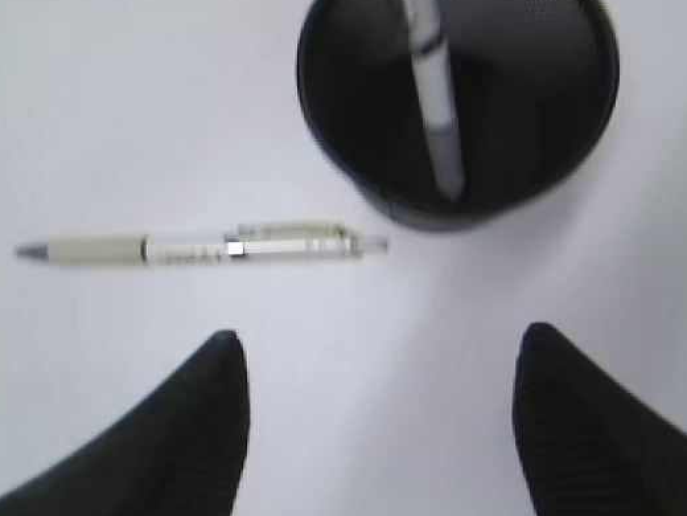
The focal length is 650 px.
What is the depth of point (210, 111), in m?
0.261
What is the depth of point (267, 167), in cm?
25.9
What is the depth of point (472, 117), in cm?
25.3
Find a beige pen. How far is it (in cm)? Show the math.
Location: (202, 249)
Endpoints: (15, 252), (384, 238)
Size in pixels = √((384 - 15)² + (252 - 238)²) = 369 px
True size ≈ 14.7 cm
Distance from the camera = focal length × true size / size in pixels = 650 × 14.7 / 369 = 25.9 cm
